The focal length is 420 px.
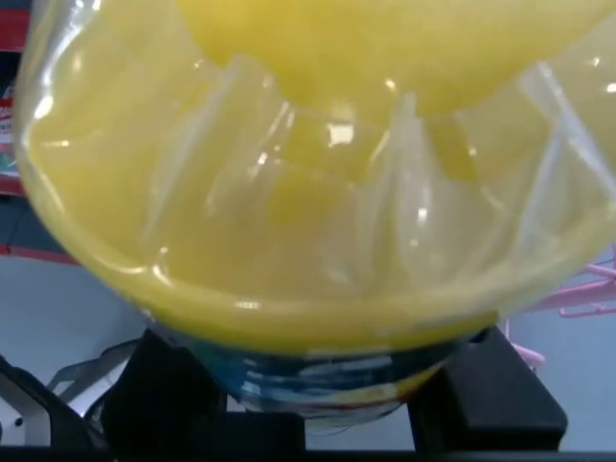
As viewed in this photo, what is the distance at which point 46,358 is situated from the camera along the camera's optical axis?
1.21 m

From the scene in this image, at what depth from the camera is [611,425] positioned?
114.8 cm

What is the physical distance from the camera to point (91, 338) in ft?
4.01

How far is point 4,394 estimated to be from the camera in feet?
1.29

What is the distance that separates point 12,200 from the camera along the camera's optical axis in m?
1.24

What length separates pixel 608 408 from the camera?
45.66 inches

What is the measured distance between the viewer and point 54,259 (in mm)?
1248

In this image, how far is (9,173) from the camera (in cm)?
80.2

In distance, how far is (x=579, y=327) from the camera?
1217mm

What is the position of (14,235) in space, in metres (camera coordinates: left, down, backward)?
(0.900, 0.014, -1.216)

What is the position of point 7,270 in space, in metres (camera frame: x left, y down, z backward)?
(0.981, 0.128, -1.290)
